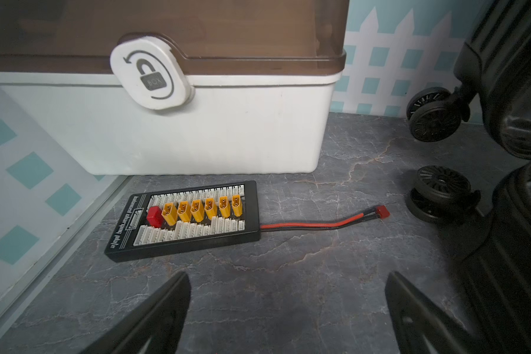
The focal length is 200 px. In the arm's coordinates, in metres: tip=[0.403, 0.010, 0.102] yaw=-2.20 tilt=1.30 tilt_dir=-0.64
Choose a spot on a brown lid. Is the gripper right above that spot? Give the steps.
Brown lid: pixel (234, 37)
Spot straight below the gripper: (280, 331)
Gap right in the image: about -0.043 m
Gap up in the image: about 0.146 m
Image right, in the arm's axes = (cos(yaw), sin(yaw)) = (cos(-2.20), sin(-2.20)) = (-0.589, -0.808)
Image up, in the arm's axes = (-sin(yaw), cos(yaw)) = (0.808, -0.589)
Move = gap right * image right + gap up * image up = -0.043 * (-0.589, -0.808) + 0.146 * (0.808, -0.589) = (0.143, -0.051) m
Goal = tip + move = (0.403, 0.010) + (0.143, -0.051) = (0.546, -0.041) m
Distance to move = sqrt(0.143^2 + (-0.051)^2) = 0.152 m
Lined up (within 0.02 m)? 0.152 >= 0.02, so no
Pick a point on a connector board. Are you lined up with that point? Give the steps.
Connector board: pixel (199, 230)
Spot straight below the gripper: (280, 331)
Gap right in the image: about -0.082 m
Gap up in the image: about 0.072 m
Image right, in the arm's axes = (cos(yaw), sin(yaw)) = (cos(-2.20), sin(-2.20)) = (-0.589, -0.808)
Image up, in the arm's axes = (-sin(yaw), cos(yaw)) = (0.808, -0.589)
Move = gap right * image right + gap up * image up = -0.082 * (-0.589, -0.808) + 0.072 * (0.808, -0.589) = (0.106, 0.024) m
Goal = tip + move = (0.403, 0.010) + (0.106, 0.024) = (0.509, 0.034) m
Distance to move = sqrt(0.106^2 + 0.024^2) = 0.109 m
Lined up (within 0.02 m)? 0.109 >= 0.02, so no
